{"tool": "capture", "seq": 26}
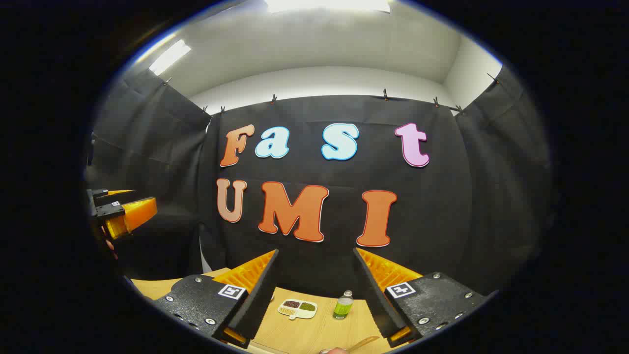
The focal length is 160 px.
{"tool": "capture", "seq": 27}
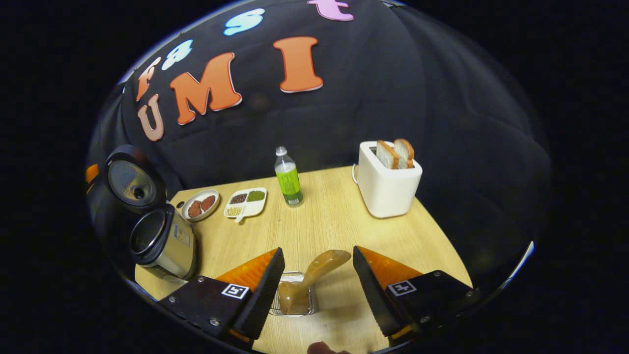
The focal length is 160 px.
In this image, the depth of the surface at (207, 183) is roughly 69.0 centimetres.
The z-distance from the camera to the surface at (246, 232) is 40.1 centimetres.
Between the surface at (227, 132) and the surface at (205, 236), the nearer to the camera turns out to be the surface at (205, 236).
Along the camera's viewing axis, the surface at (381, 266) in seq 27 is 9.5 centimetres out.
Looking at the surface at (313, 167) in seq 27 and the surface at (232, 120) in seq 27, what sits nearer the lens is the surface at (232, 120) in seq 27.
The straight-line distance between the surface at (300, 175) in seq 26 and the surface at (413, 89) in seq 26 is 143.4 centimetres.
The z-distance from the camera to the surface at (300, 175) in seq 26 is 76.5 centimetres.
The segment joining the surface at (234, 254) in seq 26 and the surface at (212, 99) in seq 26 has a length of 212.0 centimetres.
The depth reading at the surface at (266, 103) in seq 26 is 93.2 centimetres.
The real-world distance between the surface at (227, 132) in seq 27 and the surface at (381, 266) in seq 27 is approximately 68.2 centimetres.
